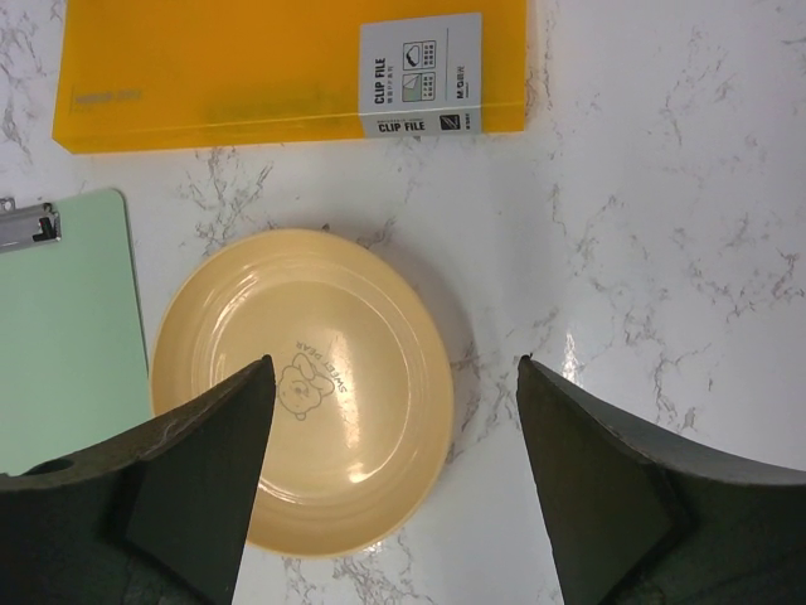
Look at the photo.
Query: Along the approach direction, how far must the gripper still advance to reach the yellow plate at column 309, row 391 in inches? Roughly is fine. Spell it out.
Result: Three inches.
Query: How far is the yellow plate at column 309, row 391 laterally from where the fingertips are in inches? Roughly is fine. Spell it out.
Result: Left: two inches.
